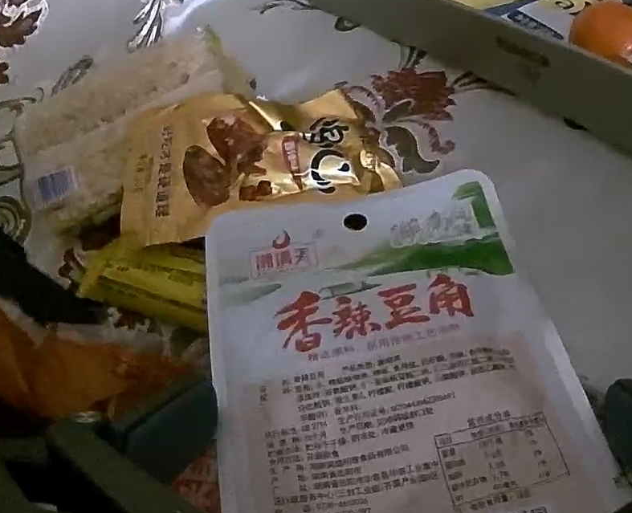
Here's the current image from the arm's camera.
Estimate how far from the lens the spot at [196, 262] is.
19.6 centimeters
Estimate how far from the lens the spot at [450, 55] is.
23.0 centimeters
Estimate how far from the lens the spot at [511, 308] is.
16.2 centimeters
